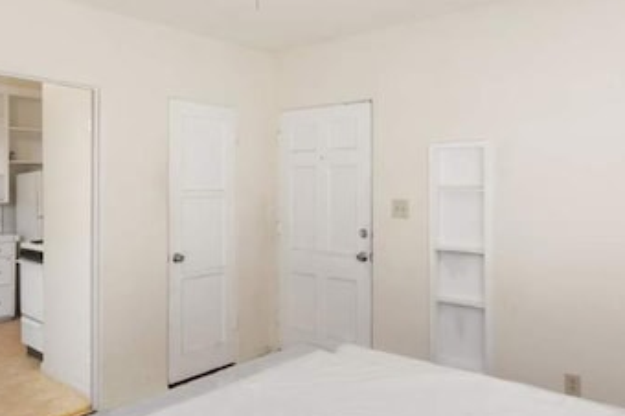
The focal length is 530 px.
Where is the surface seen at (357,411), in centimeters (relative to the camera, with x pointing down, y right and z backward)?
(65, 15, -175)

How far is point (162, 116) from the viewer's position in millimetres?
3542

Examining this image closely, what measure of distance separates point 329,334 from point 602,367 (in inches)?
71.1

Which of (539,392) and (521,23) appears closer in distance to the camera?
(539,392)

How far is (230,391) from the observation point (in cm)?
190

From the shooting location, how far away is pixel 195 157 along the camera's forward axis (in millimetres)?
3754

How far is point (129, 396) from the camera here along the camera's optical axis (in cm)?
343

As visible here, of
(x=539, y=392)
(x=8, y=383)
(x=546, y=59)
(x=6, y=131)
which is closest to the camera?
(x=539, y=392)

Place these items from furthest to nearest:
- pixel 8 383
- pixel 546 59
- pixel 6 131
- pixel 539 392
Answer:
pixel 6 131, pixel 8 383, pixel 546 59, pixel 539 392

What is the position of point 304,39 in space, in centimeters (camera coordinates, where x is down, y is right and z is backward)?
(-124, -6, -386)

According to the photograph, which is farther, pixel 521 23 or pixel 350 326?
pixel 350 326

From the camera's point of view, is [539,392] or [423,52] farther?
[423,52]

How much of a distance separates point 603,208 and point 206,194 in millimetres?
2515

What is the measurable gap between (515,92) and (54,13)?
2669 millimetres

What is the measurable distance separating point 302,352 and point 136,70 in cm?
212

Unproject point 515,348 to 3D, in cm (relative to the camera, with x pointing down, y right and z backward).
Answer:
(80, 116, -308)

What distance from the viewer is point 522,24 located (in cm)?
299

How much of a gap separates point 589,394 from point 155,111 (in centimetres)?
305

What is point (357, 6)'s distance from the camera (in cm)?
315

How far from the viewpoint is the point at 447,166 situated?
11.1 feet

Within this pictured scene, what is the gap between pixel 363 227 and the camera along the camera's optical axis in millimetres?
3751

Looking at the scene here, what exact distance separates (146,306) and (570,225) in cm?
261

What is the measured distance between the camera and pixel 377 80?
3633 mm
